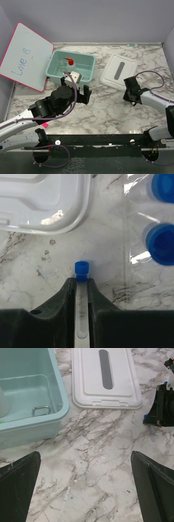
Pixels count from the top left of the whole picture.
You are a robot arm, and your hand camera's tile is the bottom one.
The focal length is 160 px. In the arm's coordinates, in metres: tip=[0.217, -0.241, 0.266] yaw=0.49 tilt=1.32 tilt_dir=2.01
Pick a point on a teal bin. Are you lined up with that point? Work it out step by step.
Teal bin: at (46, 423)
Going straight down, the gripper lands at: (71, 489)
Error right in the image ≈ -0.055 m
Error up in the image ≈ 0.092 m
Image right, in the arm's axes = (cos(yaw), sin(yaw)) = (cos(0.49), sin(0.49)) = (0.882, 0.471)
Image up, in the arm's axes = (-sin(yaw), cos(yaw)) = (-0.471, 0.882)
Move = error right × image right + error up × image up = -0.055 × (0.882, 0.471) + 0.092 × (-0.471, 0.882) = (-0.092, 0.055) m
New position = tip + move = (0.217, -0.241) + (-0.092, 0.055) = (0.125, -0.186) m
Distance to move = √((-0.092)² + 0.055²) = 0.107 m
Lined up (within 0.02 m)? 0.107 ≥ 0.02, so no
